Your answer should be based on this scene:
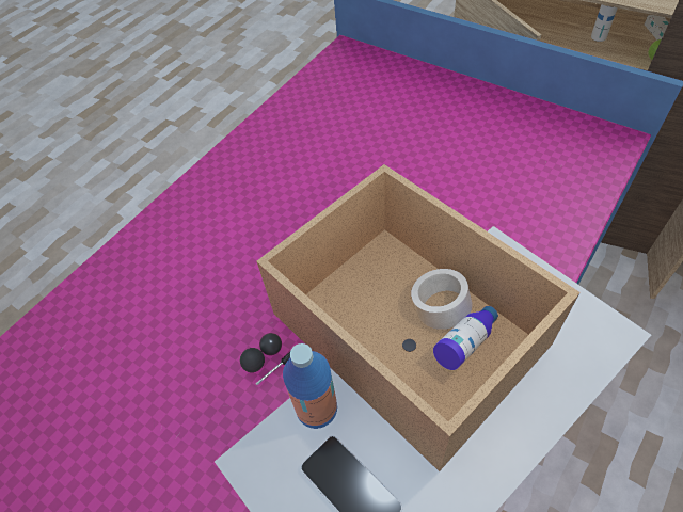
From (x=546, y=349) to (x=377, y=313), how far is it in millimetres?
298

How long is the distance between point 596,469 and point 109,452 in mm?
1405

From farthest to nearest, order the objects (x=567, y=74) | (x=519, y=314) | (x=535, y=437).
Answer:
1. (x=567, y=74)
2. (x=519, y=314)
3. (x=535, y=437)

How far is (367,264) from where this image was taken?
3.471 feet

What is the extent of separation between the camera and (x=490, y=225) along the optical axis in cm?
109.8

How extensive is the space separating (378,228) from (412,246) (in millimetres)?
78

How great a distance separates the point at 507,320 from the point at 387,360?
22.8 cm

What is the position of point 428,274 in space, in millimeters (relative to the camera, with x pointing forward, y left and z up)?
(974, -157, -34)

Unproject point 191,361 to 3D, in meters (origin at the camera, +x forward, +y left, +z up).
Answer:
(0.963, 0.269, -0.188)

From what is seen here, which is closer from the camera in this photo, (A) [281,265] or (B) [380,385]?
(B) [380,385]

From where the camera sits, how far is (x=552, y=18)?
2006mm

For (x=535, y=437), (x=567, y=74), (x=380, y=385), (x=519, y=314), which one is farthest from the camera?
(x=567, y=74)

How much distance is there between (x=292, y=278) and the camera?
95.8 cm

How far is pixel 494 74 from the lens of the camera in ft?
4.413

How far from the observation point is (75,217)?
2.388 meters

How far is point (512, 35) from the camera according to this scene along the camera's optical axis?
125.8 cm

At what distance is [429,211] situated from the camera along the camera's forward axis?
94.2cm

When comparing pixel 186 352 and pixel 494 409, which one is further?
pixel 186 352

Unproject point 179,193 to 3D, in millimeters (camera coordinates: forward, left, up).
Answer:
(1213, 365, 141)

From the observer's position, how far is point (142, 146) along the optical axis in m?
2.637

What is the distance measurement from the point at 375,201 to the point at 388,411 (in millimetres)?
388

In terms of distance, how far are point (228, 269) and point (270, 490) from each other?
17.10 inches
